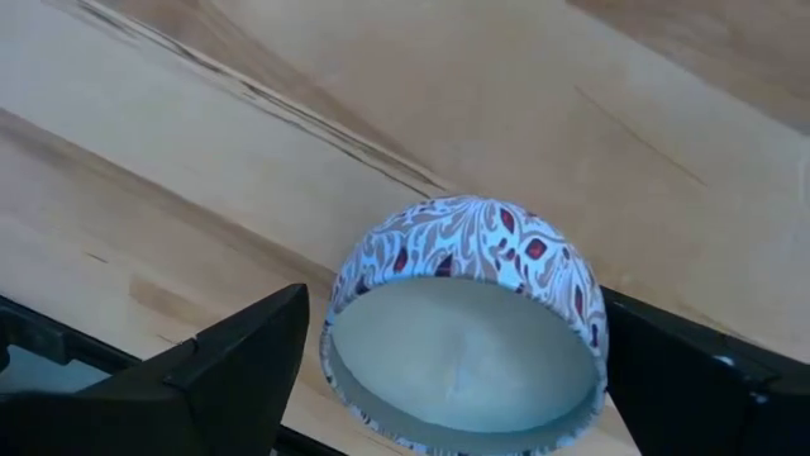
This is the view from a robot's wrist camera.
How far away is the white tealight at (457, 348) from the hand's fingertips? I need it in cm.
1.7 cm

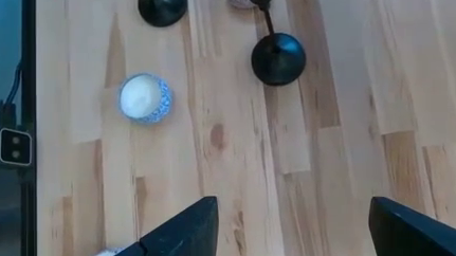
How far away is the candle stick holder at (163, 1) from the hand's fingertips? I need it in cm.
43.3 cm

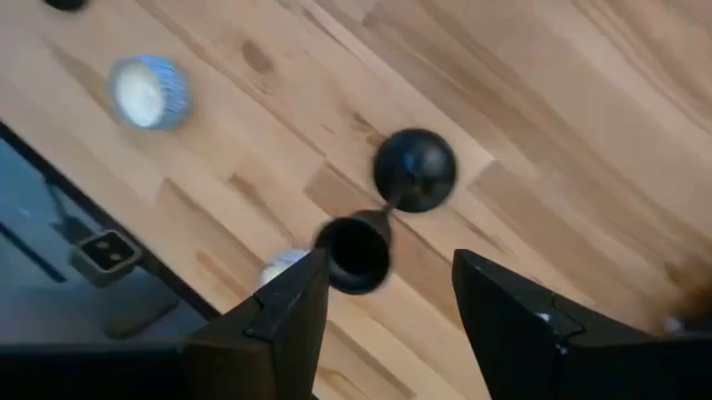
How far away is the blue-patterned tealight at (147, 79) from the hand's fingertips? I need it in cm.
30.0 cm

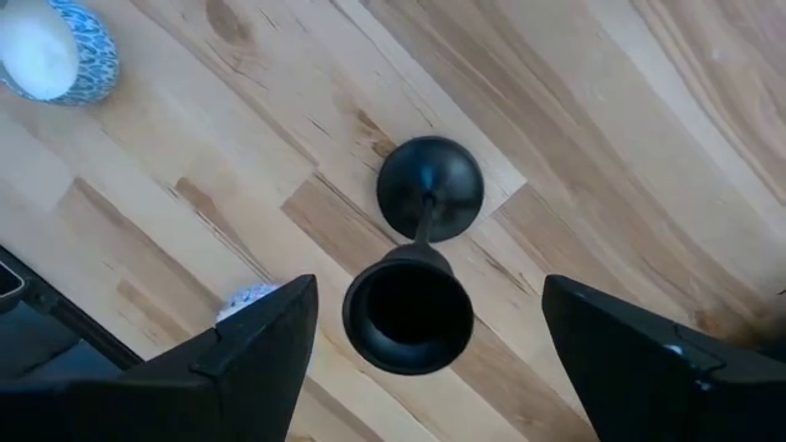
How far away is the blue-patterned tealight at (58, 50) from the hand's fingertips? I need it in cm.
26.9 cm

